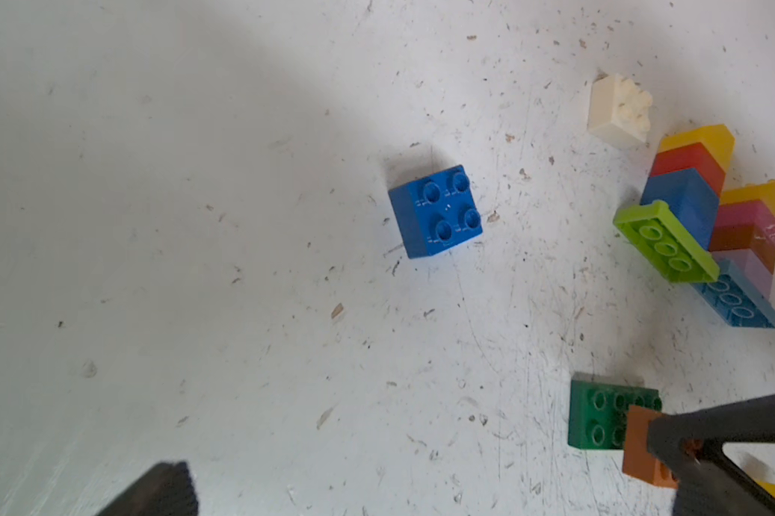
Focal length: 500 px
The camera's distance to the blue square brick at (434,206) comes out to twenty-two centimetres.
